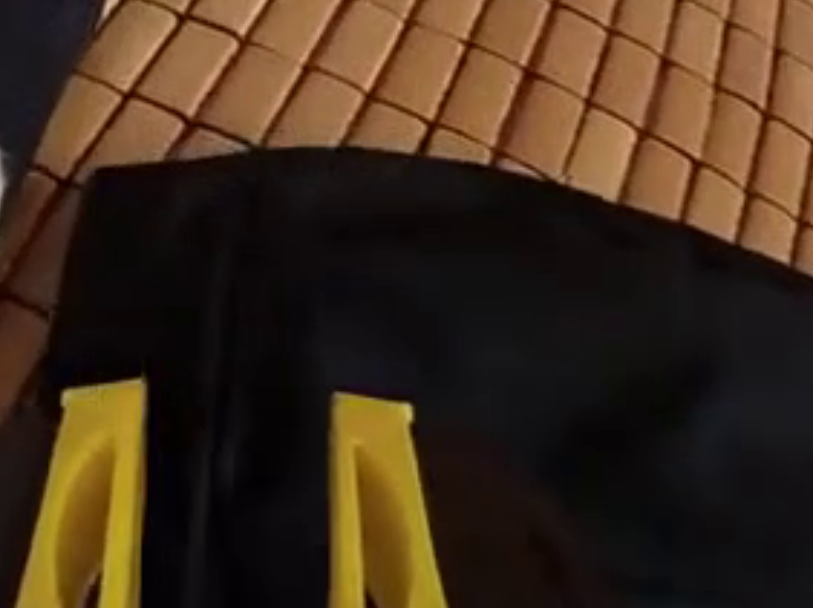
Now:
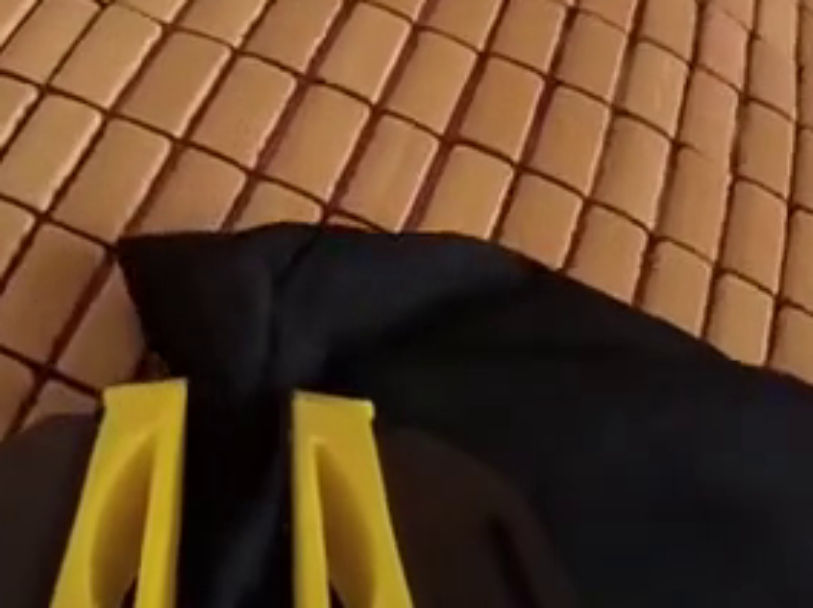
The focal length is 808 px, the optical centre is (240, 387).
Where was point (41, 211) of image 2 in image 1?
out of view
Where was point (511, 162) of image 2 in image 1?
out of view
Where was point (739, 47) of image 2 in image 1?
out of view
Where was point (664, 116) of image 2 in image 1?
out of view
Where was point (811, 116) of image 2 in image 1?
out of view
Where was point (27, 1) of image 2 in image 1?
out of view
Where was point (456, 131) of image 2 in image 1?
out of view
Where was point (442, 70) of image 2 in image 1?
out of view
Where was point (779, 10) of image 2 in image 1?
out of view
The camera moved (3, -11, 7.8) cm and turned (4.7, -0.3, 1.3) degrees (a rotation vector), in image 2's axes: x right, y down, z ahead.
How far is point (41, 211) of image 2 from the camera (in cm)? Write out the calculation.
In image 1: out of view, so can't triangulate
Estimated depth ≈ 24.1 cm
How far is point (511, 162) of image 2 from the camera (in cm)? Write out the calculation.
In image 1: out of view, so can't triangulate
Estimated depth ≈ 25.6 cm
